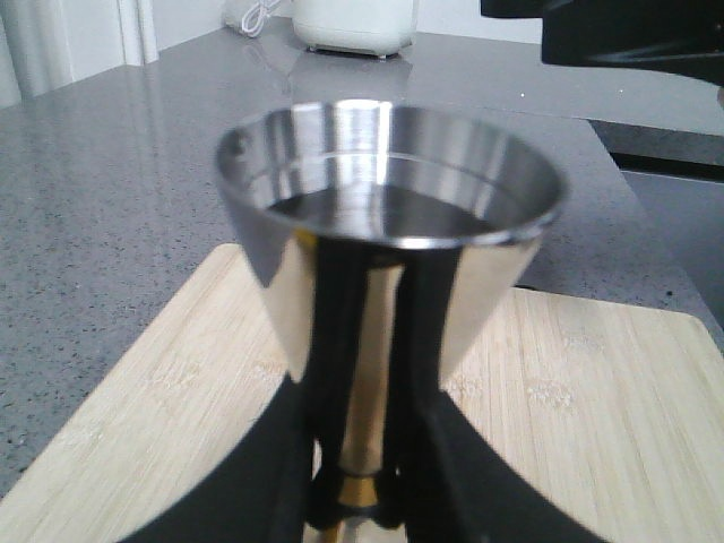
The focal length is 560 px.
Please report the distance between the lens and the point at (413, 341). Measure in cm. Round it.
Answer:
I'd estimate 7 cm.
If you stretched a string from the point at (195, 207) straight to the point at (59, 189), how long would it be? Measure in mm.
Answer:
Best guess: 104 mm.
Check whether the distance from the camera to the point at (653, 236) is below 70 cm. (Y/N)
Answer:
Y.
